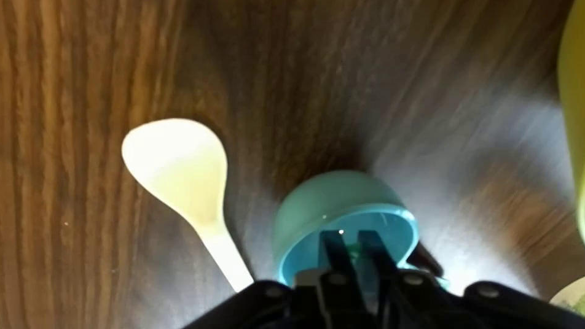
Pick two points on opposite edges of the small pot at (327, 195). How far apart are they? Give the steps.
Real size ≈ 5.3 cm
Opposite edges: (273, 235), (408, 211)
Apparent size = sqrt((408 - 273)^2 + (235 - 211)^2) = 137 px
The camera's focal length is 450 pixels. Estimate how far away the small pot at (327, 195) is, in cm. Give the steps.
Distance = focal length * real size / apparent size = 450 * 5.3 / 137 = 17.4 cm
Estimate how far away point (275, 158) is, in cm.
19.0
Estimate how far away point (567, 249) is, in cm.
26.5
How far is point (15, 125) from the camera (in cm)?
16.4
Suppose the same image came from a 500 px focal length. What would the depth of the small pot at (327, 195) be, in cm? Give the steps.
Distance = focal length * real size / apparent size = 500 * 5.3 / 137 = 19.3 cm
